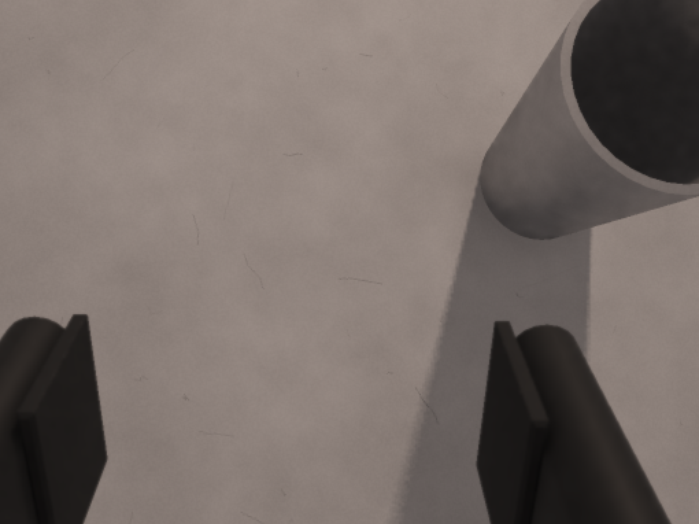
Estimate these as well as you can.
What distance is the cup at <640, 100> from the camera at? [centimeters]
28.2 cm
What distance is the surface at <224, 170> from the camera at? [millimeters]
299 mm
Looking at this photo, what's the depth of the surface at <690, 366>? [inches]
12.4 in
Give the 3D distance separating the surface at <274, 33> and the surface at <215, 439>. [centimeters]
15.6 cm
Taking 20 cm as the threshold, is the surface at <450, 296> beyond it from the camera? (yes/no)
Yes
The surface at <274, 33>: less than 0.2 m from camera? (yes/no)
No
